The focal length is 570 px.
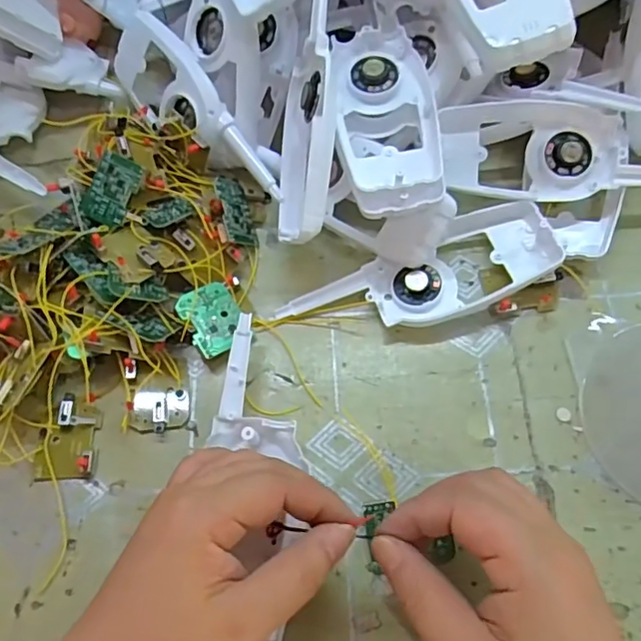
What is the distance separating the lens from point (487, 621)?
0.210 meters

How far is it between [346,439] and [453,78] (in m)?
0.232

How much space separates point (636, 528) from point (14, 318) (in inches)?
13.64

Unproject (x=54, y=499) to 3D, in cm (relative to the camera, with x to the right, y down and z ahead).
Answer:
(-14.3, 9.6, 30.6)

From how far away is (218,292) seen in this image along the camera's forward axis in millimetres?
347

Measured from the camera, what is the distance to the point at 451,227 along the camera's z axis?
1.161ft

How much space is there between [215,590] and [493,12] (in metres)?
0.303

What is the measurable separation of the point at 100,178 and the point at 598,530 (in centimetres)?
34.4

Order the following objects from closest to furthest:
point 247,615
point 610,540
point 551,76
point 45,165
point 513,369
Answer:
point 247,615 → point 610,540 → point 513,369 → point 551,76 → point 45,165

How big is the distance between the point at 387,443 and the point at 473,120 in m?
0.206

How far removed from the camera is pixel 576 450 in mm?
304

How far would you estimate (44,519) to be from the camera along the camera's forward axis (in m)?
0.303

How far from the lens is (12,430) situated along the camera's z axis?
1.052 ft

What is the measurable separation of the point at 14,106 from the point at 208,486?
1.045 feet

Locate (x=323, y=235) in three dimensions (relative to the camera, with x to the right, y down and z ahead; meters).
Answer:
(0.002, -0.055, 0.368)

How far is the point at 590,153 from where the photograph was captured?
34.9 cm

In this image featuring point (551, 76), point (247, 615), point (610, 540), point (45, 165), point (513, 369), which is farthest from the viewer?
point (45, 165)

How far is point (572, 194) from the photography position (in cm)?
35.0

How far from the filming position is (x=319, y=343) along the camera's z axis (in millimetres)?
341

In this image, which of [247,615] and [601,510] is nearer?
[247,615]

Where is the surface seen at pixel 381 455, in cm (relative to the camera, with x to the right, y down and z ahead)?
(3.3, 7.3, 31.0)

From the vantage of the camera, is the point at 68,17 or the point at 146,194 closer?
the point at 146,194

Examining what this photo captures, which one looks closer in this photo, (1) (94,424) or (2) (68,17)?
(1) (94,424)
